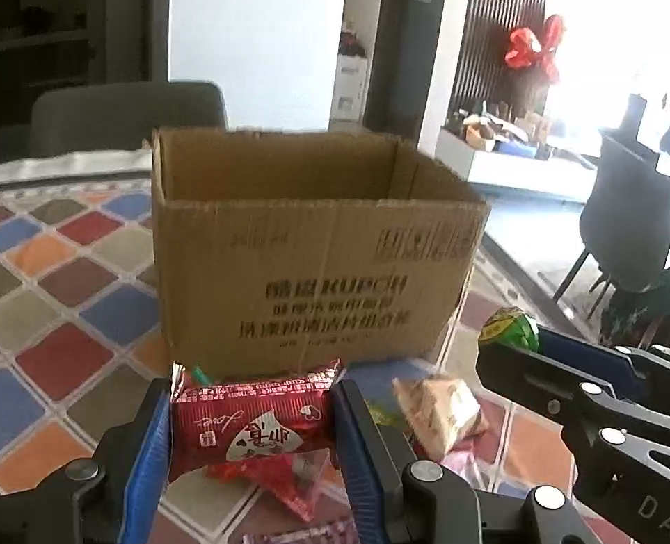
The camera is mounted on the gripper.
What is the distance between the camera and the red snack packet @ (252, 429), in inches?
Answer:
4.2 in
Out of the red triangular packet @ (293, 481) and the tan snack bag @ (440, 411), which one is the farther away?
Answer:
The tan snack bag
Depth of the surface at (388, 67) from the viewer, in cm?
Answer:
335.1 cm
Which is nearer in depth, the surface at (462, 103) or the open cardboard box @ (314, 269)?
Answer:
The open cardboard box @ (314, 269)
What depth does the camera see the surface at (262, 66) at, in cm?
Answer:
133.7 cm
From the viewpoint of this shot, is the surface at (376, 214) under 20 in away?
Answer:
Yep
